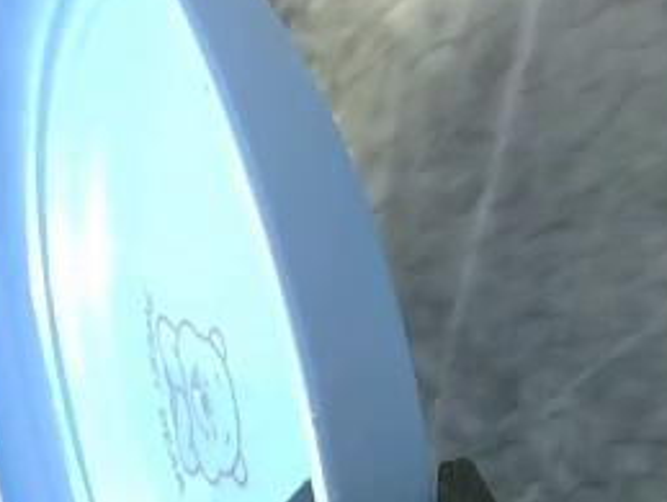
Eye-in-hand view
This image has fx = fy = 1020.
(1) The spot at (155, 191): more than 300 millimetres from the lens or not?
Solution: no
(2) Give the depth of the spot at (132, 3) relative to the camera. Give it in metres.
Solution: 0.191 metres
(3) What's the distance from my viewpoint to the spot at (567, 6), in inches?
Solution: 8.4 inches
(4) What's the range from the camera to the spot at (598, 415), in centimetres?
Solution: 21.4 centimetres
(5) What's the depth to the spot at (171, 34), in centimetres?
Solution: 18.3 centimetres
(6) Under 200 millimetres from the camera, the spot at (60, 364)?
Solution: no
